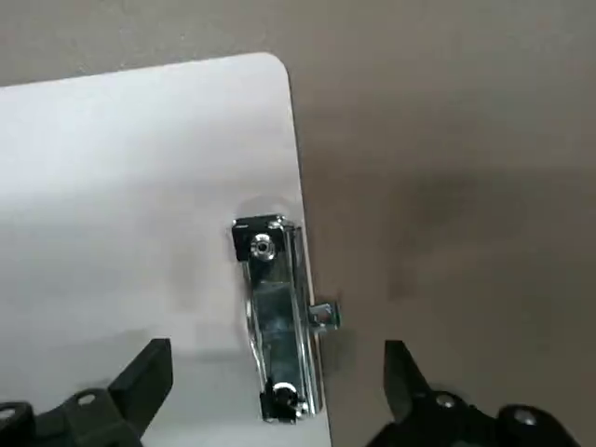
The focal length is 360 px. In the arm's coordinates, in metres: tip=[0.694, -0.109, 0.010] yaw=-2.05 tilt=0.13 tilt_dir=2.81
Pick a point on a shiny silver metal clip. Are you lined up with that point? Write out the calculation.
Shiny silver metal clip: pixel (277, 317)
Where the gripper would land: (280, 343)
Gap right in the picture ≈ -0.001 m
Gap up in the picture ≈ 0.013 m
Picture right, in the arm's axes = (cos(yaw), sin(yaw)) = (cos(-2.05), sin(-2.05)) = (-0.461, -0.887)
Picture up, in the arm's axes = (-sin(yaw), cos(yaw)) = (0.887, -0.461)
Move = gap right * picture right + gap up * picture up = -0.001 * (-0.461, -0.887) + 0.013 * (0.887, -0.461) = (0.012, -0.005) m
New position = tip + move = (0.694, -0.109) + (0.012, -0.005) = (0.706, -0.114) m
Length of the move = sqrt(0.012^2 + (-0.005)^2) = 0.013 m
Lined up (within 0.02 m)? 0.013 < 0.02, so yes
